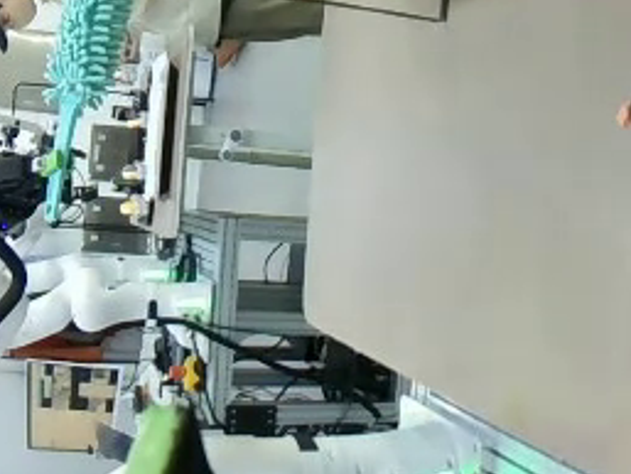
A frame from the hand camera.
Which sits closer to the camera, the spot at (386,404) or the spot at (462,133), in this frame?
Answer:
The spot at (462,133) is closest.
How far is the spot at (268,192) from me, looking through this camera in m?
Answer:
It's about 3.51 meters away.
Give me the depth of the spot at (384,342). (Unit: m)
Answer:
The camera is 0.99 meters from the spot at (384,342).
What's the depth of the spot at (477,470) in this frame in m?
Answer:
The camera is 1.03 meters from the spot at (477,470).
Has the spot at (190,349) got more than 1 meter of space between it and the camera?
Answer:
Yes
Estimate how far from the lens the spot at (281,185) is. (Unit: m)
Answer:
It's about 3.50 meters away.
